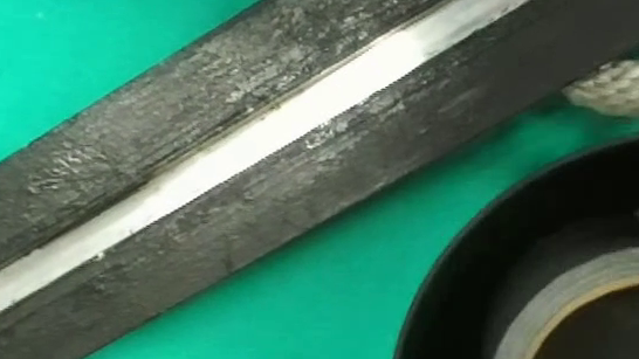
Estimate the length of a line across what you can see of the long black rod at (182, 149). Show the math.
Actual span ~ 6.6 cm
Edge pixels: (141, 75), (247, 264)
Span in pixels = sqrt((247 - 141)**2 + (264 - 75)**2) = 217 px
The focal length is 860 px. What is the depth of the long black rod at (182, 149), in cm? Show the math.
Distance = focal length * actual span / span in pixels = 860 * 6.6 / 217 = 26.2 cm
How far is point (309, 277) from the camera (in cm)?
29.1
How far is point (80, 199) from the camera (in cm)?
27.2
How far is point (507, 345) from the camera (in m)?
0.263
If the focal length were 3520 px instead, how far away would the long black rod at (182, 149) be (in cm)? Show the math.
Distance = focal length * actual span / span in pixels = 3520 * 6.6 / 217 = 107.1 cm
